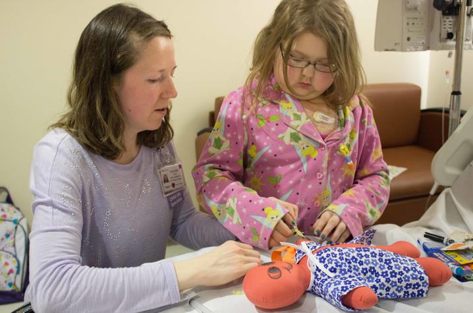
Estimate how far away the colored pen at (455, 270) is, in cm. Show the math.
Opposite edges: (446, 264), (464, 270)
Actual span across the view: about 4.4 cm
Span in pixels = sqrt((464 - 446)^2 + (270 - 264)^2) = 19 px
Focal length: about 430 px
Distance = focal length * actual span / span in pixels = 430 * 4.4 / 19 = 99.6 cm
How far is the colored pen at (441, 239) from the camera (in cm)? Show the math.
Opposite edges: (423, 233), (454, 242)
Actual span across the view: about 8.7 cm
Span in pixels = sqrt((454 - 423)^2 + (242 - 233)^2) = 32 px
Distance = focal length * actual span / span in pixels = 430 * 8.7 / 32 = 116.9 cm
